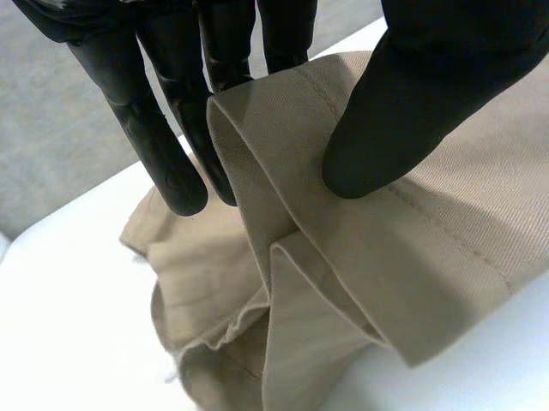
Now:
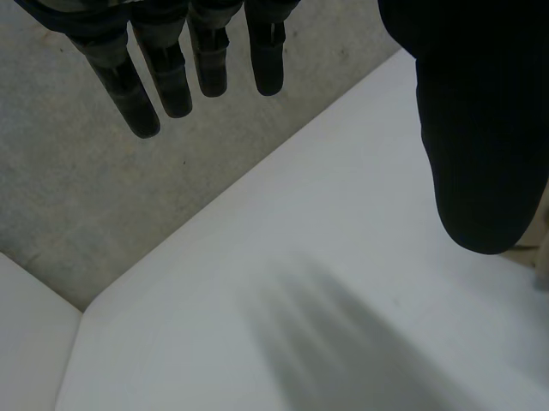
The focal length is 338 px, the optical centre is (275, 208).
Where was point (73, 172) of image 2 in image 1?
[13, 93]
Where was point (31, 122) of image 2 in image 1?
out of view
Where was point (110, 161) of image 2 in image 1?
[57, 88]
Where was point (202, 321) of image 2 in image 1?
[135, 248]
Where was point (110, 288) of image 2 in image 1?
[45, 220]
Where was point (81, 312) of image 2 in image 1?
[11, 241]
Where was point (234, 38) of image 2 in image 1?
out of view
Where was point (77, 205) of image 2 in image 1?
[16, 129]
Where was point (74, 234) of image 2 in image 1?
[9, 159]
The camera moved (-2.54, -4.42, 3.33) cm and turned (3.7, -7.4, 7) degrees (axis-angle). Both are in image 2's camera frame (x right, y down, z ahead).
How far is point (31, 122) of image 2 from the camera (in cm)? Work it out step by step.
Same point in image 1: out of view, so can't triangulate
Depth by eye ≈ 57.9 cm
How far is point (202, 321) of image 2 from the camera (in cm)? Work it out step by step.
Same point in image 1: (135, 248)
Lens distortion: small
With the camera's turn undone = (135, 248) rotated by (-3.7, 7.4, -7) degrees = (189, 282)
Disparity in y = 282 − 321 = -39 px
Pixels from centre = 282 − 208 = 74 px
Depth = (focal length × move down − pixels from centre × move ahead) / disparity = (338 × (-4.42) − 74 × 3.33) / (-39) = (-1493.96 − 246.42) / (-39) = -1740.38 / (-39) = 44.6 cm
